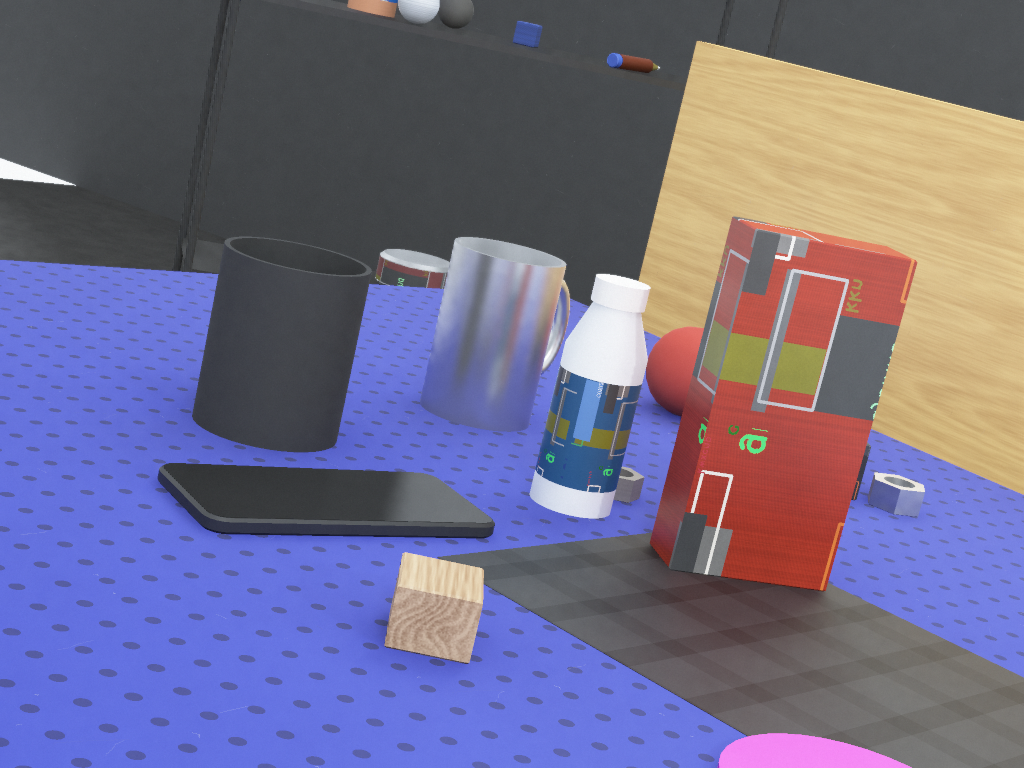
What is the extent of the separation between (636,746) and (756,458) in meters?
0.247

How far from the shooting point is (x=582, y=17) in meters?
4.468

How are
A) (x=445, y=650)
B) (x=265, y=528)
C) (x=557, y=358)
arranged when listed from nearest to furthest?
(x=445, y=650), (x=265, y=528), (x=557, y=358)

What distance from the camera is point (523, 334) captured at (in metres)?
1.083

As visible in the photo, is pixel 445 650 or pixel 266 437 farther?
pixel 266 437

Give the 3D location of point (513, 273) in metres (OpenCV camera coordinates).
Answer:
(0.001, -0.067, 1.069)

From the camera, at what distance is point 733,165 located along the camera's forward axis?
158.8cm

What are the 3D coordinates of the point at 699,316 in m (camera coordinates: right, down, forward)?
(0.172, -0.062, 1.616)

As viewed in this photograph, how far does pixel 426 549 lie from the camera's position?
85.3 centimetres

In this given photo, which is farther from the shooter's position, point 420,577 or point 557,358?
point 557,358

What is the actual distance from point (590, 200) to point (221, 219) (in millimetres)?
1236

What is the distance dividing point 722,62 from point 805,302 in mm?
765

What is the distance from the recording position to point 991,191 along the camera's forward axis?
1384 mm

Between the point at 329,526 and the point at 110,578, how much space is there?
134 mm

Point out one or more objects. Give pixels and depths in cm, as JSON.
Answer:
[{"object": "phone", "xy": [322, 502], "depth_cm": 86.0}, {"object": "box", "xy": [780, 404], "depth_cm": 89.1}]

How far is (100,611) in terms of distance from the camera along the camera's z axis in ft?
2.282

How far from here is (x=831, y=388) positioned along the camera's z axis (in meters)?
0.894

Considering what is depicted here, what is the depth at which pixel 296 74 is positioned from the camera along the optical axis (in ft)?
16.288
